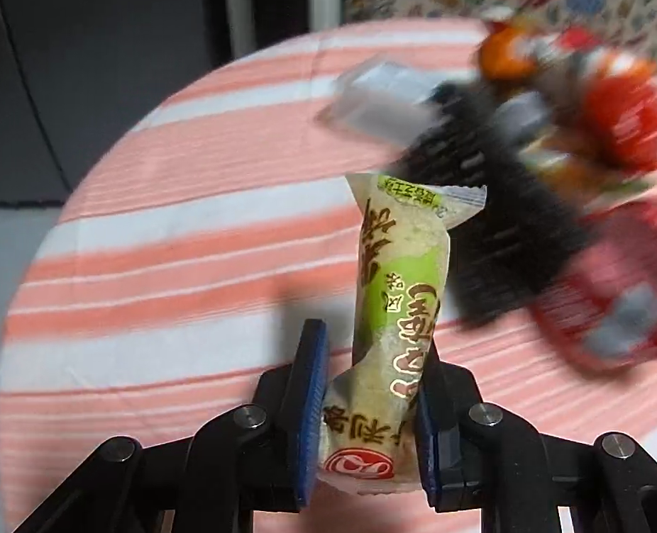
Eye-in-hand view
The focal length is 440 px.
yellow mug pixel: not in frame
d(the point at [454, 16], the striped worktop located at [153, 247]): 62 cm
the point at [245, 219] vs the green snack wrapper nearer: the green snack wrapper
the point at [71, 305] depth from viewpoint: 18 cm
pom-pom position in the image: no pom-pom in view
